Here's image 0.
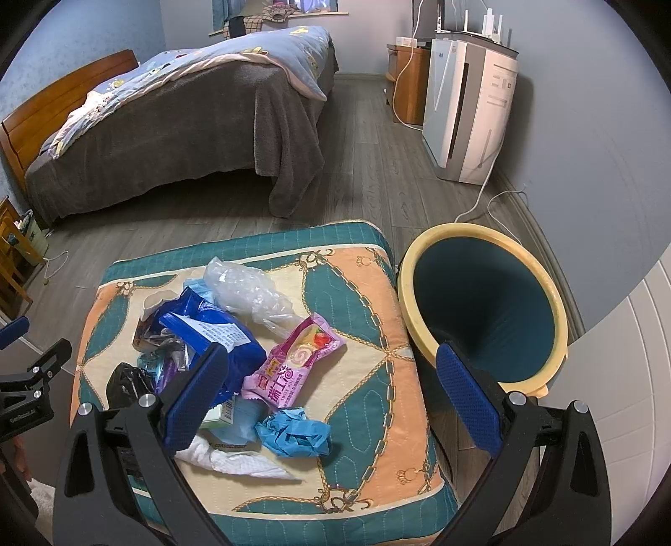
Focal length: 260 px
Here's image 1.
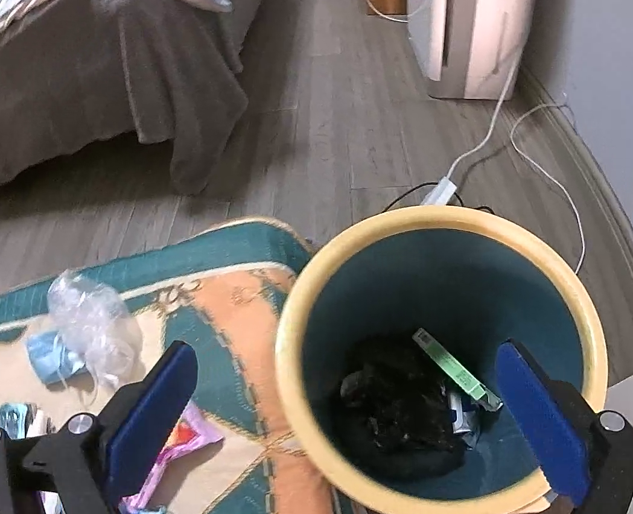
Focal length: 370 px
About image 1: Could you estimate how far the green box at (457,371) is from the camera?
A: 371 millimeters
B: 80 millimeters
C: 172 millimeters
A
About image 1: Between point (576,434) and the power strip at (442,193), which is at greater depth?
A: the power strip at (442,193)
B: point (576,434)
A
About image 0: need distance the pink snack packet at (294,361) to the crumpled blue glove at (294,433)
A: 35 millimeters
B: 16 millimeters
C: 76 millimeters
C
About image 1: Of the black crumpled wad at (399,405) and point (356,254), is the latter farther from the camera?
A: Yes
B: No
B
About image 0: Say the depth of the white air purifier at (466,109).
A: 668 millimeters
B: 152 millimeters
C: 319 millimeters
A
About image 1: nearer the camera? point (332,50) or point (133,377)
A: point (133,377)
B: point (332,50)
A
